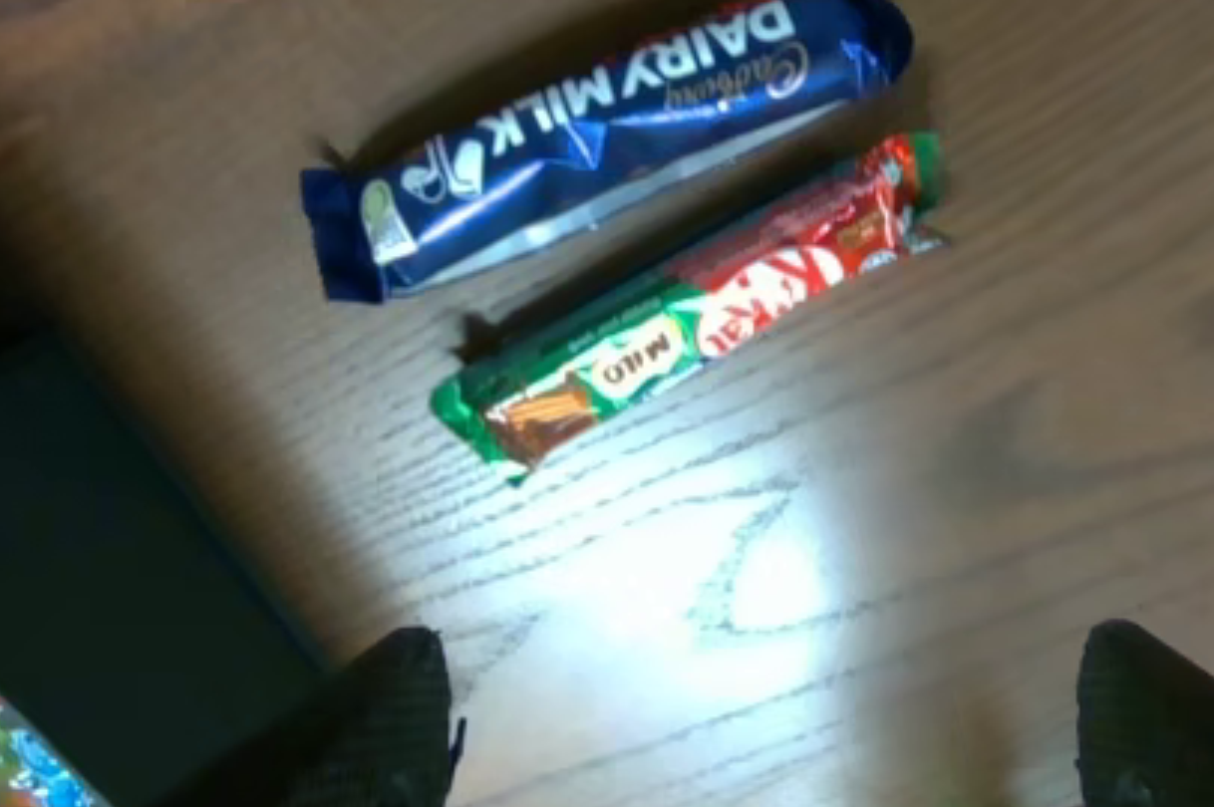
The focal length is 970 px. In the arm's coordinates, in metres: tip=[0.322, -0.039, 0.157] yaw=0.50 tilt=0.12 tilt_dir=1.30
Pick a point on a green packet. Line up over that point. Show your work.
Green packet: at (683, 315)
Going straight down, the gripper lands at: (705, 284)
Error right in the image ≈ -0.005 m
Error up in the image ≈ -0.007 m
Image right, in the arm's axes = (cos(yaw), sin(yaw)) = (cos(0.50), sin(0.50)) = (0.878, 0.479)
Image up, in the arm's axes = (-sin(yaw), cos(yaw)) = (-0.479, 0.878)
Move = error right · image right + error up · image up = -0.005 · (0.878, 0.479) + (-0.007) · (-0.479, 0.878) = (-0.001, -0.009) m
Goal = tip + move = (0.322, -0.039) + (-0.001, -0.009) = (0.321, -0.048) m
Distance to move = √((-0.001)² + (-0.009)²) = 0.009 m
Lined up to begin with (within 0.02 m)? 0.009 < 0.02, so yes
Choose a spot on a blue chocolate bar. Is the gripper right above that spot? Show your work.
Blue chocolate bar: at (650, 121)
Going straight down, the gripper lands at: (705, 284)
Error right in the image ≈ -0.012 m
Error up in the image ≈ 0.039 m
Image right, in the arm's axes = (cos(yaw), sin(yaw)) = (cos(0.50), sin(0.50)) = (0.878, 0.479)
Image up, in the arm's axes = (-sin(yaw), cos(yaw)) = (-0.479, 0.878)
Move = error right · image right + error up · image up = -0.012 · (0.878, 0.479) + 0.039 · (-0.479, 0.878) = (-0.029, 0.028) m
Goal = tip + move = (0.322, -0.039) + (-0.029, 0.028) = (0.293, -0.011) m
Distance to move = √((-0.029)² + 0.028²) = 0.040 m
Lined up (within 0.02 m)? 0.040 ≥ 0.02, so no
